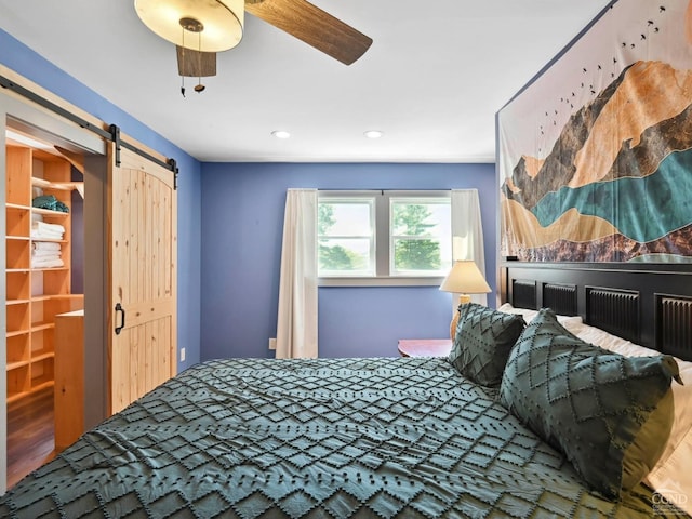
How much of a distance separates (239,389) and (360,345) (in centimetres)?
254

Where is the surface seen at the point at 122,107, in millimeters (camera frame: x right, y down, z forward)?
(-1625, -1106, 2646)

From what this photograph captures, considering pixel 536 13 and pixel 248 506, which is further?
pixel 536 13

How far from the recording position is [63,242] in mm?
4289

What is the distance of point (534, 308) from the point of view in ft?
6.97

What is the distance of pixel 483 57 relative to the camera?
2.00 m

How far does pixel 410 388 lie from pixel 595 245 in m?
1.04

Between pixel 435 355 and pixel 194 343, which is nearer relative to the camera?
pixel 435 355

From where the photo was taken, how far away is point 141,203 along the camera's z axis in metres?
2.83

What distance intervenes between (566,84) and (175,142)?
317cm

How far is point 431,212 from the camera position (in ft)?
13.7

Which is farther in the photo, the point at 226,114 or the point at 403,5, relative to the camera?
the point at 226,114

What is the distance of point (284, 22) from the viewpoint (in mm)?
1331

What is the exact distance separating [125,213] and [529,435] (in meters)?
2.78

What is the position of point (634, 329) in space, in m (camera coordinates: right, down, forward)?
(1.10, 0.27, 1.39)

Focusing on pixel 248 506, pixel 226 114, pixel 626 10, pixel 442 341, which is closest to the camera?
pixel 248 506

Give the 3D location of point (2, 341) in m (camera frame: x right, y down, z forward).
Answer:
(-1.64, 0.39, 1.73)

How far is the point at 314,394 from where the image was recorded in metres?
1.59

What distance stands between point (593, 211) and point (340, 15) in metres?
1.43

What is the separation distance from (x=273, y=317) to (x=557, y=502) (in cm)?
349

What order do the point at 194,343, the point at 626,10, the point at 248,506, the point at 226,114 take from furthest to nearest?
the point at 194,343, the point at 226,114, the point at 626,10, the point at 248,506

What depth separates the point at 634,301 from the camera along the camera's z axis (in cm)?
139

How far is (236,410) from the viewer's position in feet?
4.68
